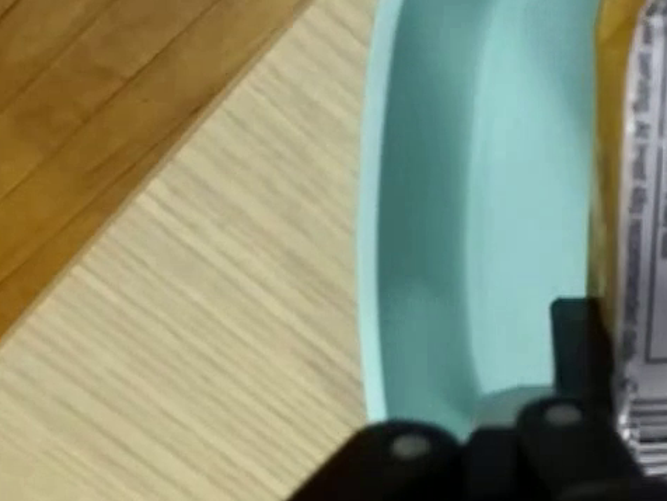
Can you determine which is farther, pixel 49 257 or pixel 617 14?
pixel 49 257

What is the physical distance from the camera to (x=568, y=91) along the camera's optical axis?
188 millimetres

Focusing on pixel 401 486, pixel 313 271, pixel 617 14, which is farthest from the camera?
pixel 313 271

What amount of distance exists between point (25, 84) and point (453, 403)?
907 mm

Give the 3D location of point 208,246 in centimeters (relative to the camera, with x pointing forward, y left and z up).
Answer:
(21.9, 2.5, 0.1)

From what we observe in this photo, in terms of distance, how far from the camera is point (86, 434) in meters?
0.248

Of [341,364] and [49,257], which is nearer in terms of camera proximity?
[341,364]

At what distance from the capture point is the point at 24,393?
0.247 meters

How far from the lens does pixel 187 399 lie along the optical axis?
23.8 cm

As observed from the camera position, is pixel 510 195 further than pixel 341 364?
No

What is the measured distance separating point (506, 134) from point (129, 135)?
882mm

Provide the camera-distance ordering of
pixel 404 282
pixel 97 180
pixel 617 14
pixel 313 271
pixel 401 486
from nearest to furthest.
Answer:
1. pixel 401 486
2. pixel 617 14
3. pixel 404 282
4. pixel 313 271
5. pixel 97 180

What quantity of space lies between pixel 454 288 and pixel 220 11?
31.82 inches

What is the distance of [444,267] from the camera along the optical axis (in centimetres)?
20.2

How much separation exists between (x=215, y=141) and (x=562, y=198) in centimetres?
6.9

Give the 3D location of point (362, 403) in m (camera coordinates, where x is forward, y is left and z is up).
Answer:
(0.228, -0.007, -0.034)

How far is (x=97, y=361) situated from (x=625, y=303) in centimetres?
13.5

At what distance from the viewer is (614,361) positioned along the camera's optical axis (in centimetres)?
14.6

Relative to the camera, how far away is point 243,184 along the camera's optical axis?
21.1 centimetres

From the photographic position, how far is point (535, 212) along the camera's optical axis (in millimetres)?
199

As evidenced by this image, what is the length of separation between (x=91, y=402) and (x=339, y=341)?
0.060m

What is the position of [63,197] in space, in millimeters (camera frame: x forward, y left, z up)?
(1088, 261, 52)

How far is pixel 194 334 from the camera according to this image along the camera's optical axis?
23.0 cm
